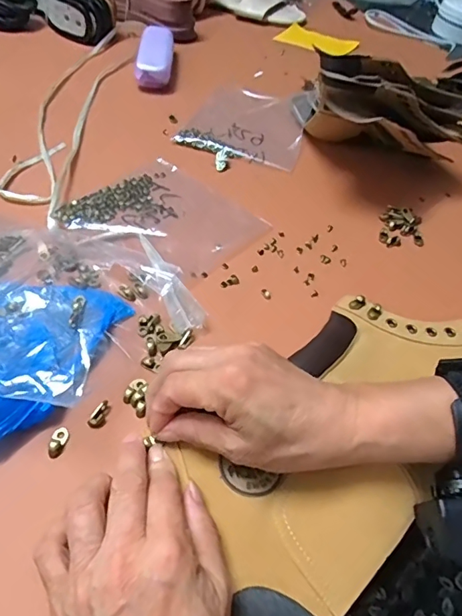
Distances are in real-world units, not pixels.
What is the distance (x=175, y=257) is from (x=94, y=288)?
76 mm

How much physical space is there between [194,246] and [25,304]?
0.494 ft

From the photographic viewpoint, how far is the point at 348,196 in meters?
0.504

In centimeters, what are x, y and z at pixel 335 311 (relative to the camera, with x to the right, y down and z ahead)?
(8.6, 0.2, 38.5)

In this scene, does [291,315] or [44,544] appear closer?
[44,544]

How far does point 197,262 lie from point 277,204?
0.115 metres

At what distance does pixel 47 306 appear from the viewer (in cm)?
36.1

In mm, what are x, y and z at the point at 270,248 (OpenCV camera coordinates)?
(36, -55, 433)

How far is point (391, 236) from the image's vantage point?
0.458 metres

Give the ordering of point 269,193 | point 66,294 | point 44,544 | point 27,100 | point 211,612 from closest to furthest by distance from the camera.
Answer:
point 211,612, point 44,544, point 66,294, point 269,193, point 27,100

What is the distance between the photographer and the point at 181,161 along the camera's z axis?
1.666ft

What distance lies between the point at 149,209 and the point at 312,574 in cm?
33.2

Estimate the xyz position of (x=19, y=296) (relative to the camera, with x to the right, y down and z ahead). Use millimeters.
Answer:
(-165, -9, 366)

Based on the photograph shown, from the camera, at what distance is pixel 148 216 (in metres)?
0.443

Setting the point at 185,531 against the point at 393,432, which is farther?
the point at 393,432

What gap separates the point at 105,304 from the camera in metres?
0.364

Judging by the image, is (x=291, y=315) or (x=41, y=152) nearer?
(x=291, y=315)

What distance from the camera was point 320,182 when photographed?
507mm

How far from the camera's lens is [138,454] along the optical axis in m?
0.269

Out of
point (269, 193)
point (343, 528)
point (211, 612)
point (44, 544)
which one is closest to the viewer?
point (211, 612)

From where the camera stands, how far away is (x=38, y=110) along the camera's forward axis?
54.4 cm

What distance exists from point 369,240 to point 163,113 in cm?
30.3

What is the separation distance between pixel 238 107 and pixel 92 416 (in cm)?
44.6
